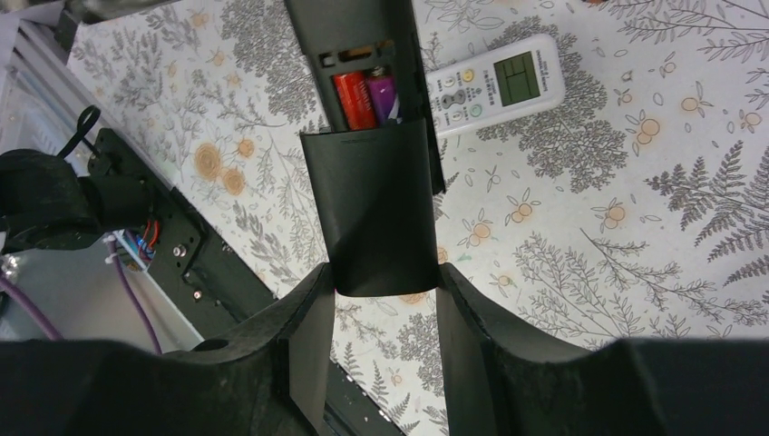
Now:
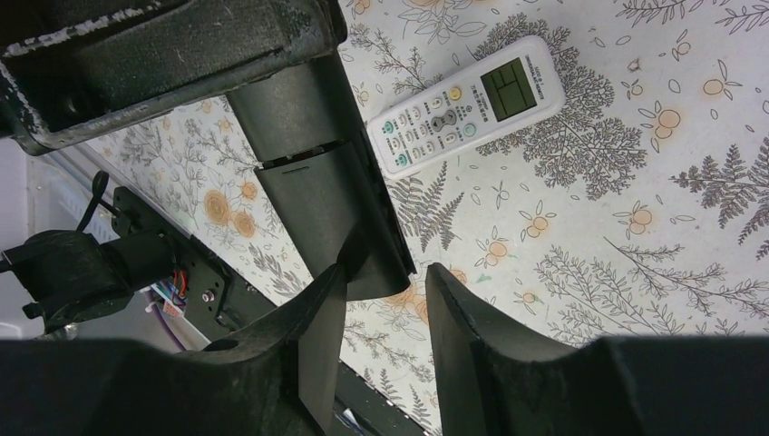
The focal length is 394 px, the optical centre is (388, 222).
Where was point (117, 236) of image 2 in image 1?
[94, 175]
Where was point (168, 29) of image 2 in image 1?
moved
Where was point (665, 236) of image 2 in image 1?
[634, 233]
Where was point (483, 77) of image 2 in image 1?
[496, 64]
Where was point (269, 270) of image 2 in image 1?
[250, 230]
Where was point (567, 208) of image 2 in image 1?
[551, 198]
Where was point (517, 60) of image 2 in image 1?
[528, 53]
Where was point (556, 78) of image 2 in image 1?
[559, 75]
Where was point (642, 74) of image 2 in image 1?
[633, 84]
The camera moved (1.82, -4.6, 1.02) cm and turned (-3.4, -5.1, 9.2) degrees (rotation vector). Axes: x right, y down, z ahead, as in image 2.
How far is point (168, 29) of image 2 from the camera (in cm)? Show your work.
Match in image 1: it moved, so can't triangulate
Depth by eye ≈ 10.3 cm
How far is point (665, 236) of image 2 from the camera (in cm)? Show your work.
Match in image 1: (634, 233)
Lens distortion: small
Without the rotation = (634, 233) rotated by (3.4, 5.1, -9.2) degrees = (683, 165)
Shift in y = 165 - 236 = -71 px
Pixels from centre = 165 - 222 = -57 px
Depth = (focal length × move down - pixels from centre × move ahead) / shift = (394 × (-4.6) - (-57) × 1.02) / (-71) = (-1812.4 - (-58.14)) / (-71) = -1754.26 / (-71) = 24.7 cm
